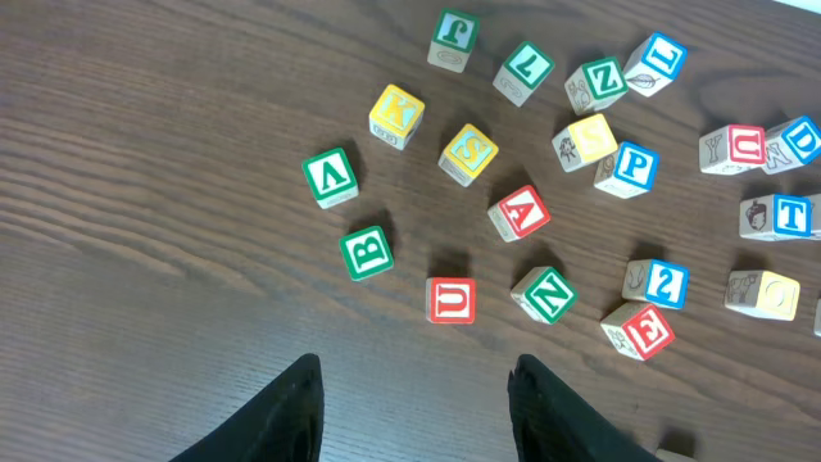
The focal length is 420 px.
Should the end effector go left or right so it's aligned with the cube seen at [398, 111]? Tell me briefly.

Easy: left.

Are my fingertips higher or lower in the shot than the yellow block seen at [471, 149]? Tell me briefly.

The fingertips are lower in the shot.

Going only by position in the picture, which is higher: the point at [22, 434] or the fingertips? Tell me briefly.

The fingertips are higher in the picture.

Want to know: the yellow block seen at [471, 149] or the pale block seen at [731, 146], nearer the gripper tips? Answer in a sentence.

Closer one's the yellow block.

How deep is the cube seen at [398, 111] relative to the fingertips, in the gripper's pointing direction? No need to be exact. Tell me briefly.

Approximately 9 in.

